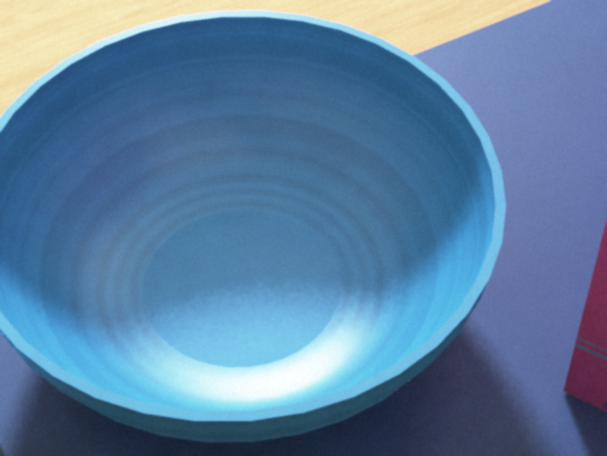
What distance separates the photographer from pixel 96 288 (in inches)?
17.11

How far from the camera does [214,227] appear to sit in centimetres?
45.4

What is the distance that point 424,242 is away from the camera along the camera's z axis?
1.421 ft

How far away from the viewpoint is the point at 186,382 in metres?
0.413

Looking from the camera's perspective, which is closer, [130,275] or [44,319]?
[44,319]

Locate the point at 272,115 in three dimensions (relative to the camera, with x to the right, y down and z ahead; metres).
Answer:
(-0.011, -0.039, 0.467)

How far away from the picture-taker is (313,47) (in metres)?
0.456

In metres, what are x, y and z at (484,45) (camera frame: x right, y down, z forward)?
(0.070, -0.070, 0.517)

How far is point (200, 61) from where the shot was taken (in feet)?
1.512

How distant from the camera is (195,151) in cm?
46.6

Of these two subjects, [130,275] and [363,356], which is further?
[130,275]

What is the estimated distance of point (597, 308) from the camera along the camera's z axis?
37.9cm

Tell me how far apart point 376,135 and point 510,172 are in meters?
0.054

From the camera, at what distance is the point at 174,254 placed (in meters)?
0.447

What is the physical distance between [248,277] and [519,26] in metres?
0.163

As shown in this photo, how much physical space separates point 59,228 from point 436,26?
1.274 meters

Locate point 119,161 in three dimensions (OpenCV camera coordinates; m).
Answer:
(-0.063, -0.022, 0.457)

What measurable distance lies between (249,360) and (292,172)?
0.252ft

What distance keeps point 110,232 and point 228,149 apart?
2.02 inches

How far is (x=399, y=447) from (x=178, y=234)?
0.108m
